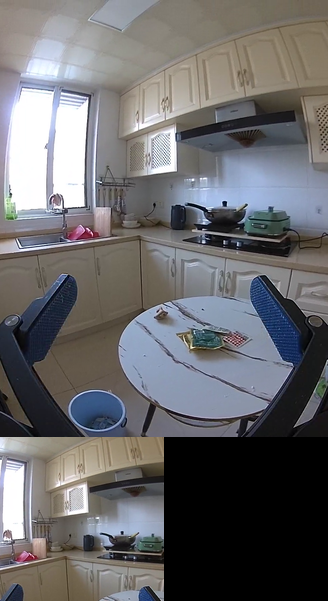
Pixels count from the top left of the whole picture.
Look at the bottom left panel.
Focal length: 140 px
[request] Next, the distance between point [64, 502] and point [38, 462]. Report lengths in centimeters. Just the number.
[reply] 98
[request] Estimate the camera's range to point [91, 500]. Report lengths in centimeters. Just the number.
[reply] 218
[request] Give the 3D distance separating point [134, 465] and point [12, 543]. Report lengths in centimeters. Just the number.
[reply] 186
[request] How much distance separates the camera from point [38, 462] in centimeters? Just the number.
[reply] 251
[request] Compared with point [83, 503], is point [97, 492] farther from the camera?
[reply] no
[request] Given point [12, 543] and point [64, 502], return the one closer to the camera.
[reply] point [12, 543]
[request] Find the distance between point [134, 465] and the camera. Report lengths in centimeters. Just the number.
[reply] 157
